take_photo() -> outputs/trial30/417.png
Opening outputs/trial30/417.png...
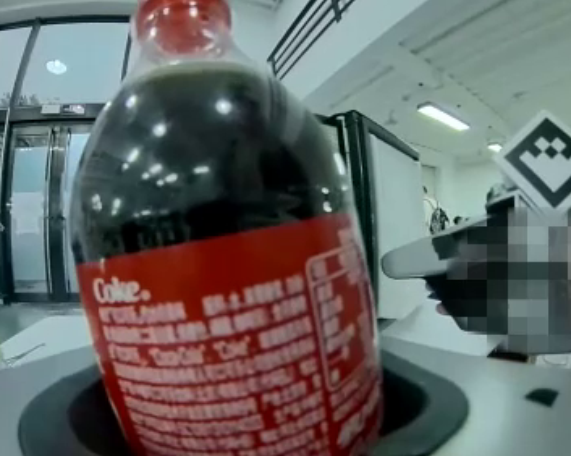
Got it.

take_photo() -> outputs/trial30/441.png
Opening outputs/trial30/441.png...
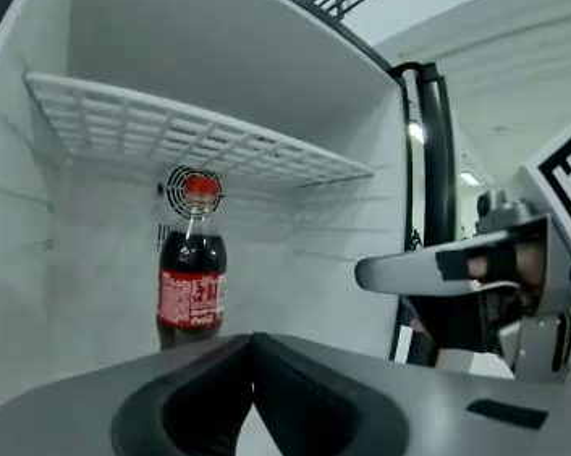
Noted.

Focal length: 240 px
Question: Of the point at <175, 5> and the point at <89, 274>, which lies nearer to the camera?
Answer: Weighing the point at <175, 5> against the point at <89, 274> for camera distance, the nearer is the point at <175, 5>.

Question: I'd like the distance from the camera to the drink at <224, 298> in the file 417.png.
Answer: In camera coordinates, the drink at <224, 298> in the file 417.png has a depth of 0.05 m.

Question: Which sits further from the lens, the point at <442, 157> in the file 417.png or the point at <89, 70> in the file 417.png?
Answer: Of the point at <89, 70> in the file 417.png and the point at <442, 157> in the file 417.png, the more distant from the viewpoint is the point at <442, 157> in the file 417.png.

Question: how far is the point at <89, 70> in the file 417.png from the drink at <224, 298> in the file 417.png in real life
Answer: The estimated distance from the point at <89, 70> in the file 417.png to the drink at <224, 298> in the file 417.png is 4.30 m.

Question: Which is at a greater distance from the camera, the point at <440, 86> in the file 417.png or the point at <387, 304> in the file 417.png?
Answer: Between the point at <387, 304> in the file 417.png and the point at <440, 86> in the file 417.png, the one that lies farther from the camera is the point at <440, 86> in the file 417.png.

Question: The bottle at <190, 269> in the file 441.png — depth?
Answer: The distance from the camera to the bottle at <190, 269> in the file 441.png is 0.19 m.

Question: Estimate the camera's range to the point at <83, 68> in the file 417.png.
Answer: The estimated depth of the point at <83, 68> in the file 417.png from the camera is 2.39 m.

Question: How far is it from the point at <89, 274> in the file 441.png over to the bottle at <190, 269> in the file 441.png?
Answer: The distance of the point at <89, 274> in the file 441.png from the bottle at <190, 269> in the file 441.png is about 0.18 m.

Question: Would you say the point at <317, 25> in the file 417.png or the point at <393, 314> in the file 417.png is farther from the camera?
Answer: Looking at the point at <317, 25> in the file 417.png and the point at <393, 314> in the file 417.png, the one further back is the point at <317, 25> in the file 417.png.

